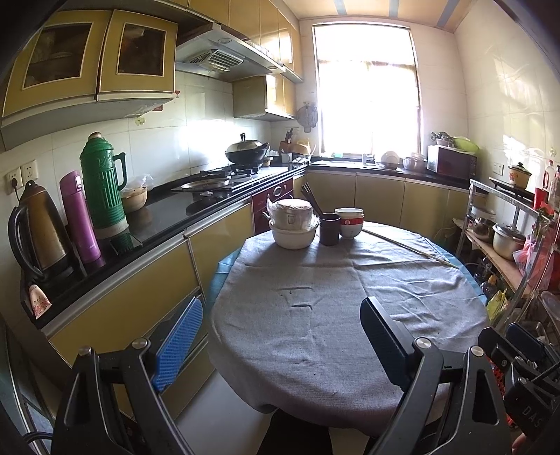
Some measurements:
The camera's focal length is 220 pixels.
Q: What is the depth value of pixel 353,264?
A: Close to 65.6 cm.
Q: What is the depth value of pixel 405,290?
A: Close to 51.2 cm.
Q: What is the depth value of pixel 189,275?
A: Close to 67.0 cm.
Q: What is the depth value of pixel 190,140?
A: Close to 124.5 cm.
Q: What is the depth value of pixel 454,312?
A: Close to 39.9 cm.
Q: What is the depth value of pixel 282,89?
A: Close to 167.0 cm.
